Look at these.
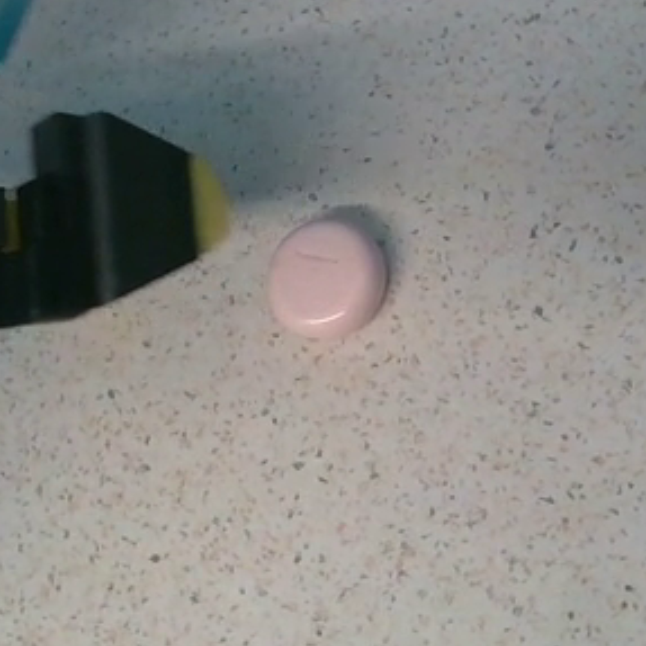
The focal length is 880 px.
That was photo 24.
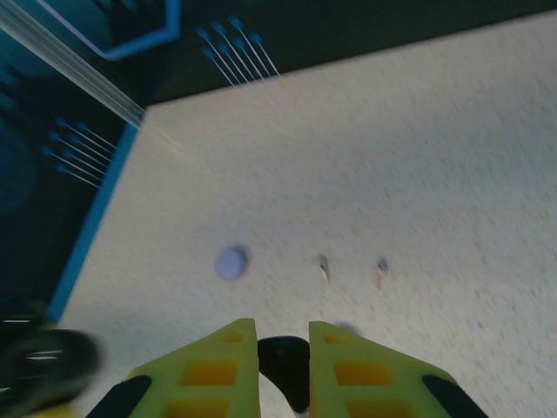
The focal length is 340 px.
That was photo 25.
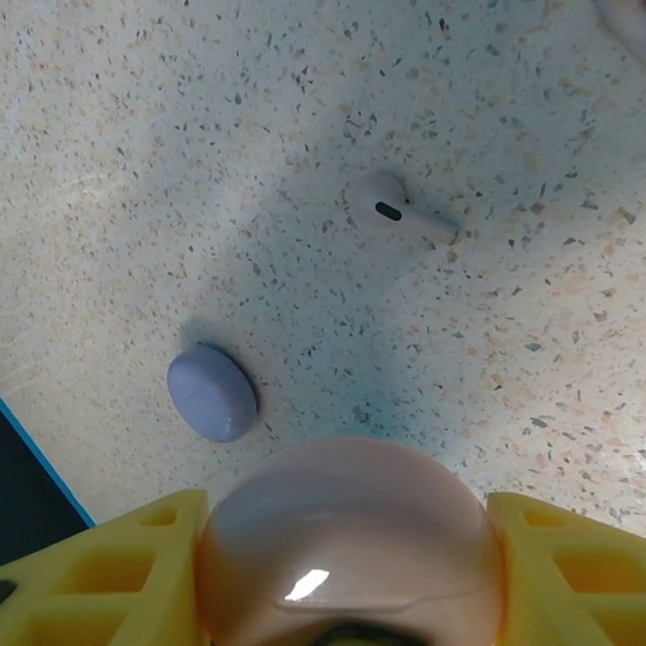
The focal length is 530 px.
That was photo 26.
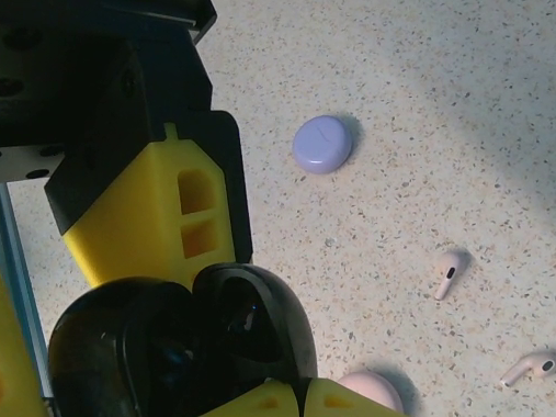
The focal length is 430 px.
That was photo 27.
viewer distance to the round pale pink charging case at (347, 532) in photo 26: 7.4 centimetres.
